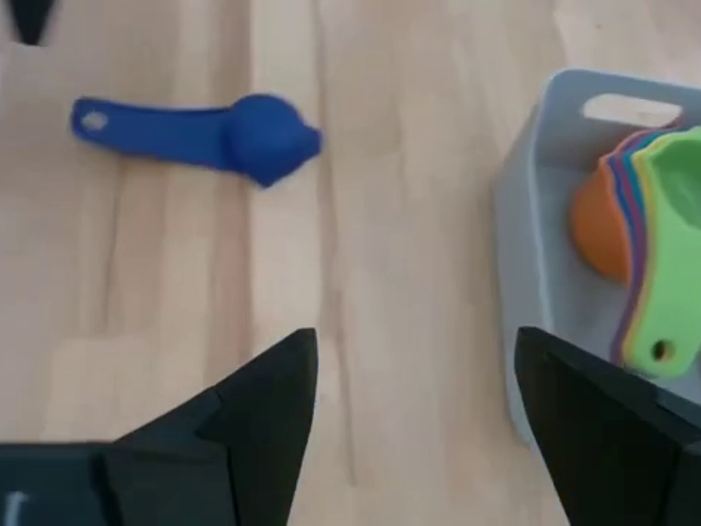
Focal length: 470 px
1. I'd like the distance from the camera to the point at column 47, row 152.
0.263 m
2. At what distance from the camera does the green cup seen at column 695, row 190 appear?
0.240 m
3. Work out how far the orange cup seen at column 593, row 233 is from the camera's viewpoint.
0.267 m
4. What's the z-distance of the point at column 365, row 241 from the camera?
0.271 m
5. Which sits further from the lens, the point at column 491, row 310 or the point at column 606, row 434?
the point at column 491, row 310
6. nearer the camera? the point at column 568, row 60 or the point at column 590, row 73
the point at column 590, row 73
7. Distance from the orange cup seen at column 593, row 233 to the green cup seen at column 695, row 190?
0.054 m
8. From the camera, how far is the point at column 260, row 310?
0.248 m
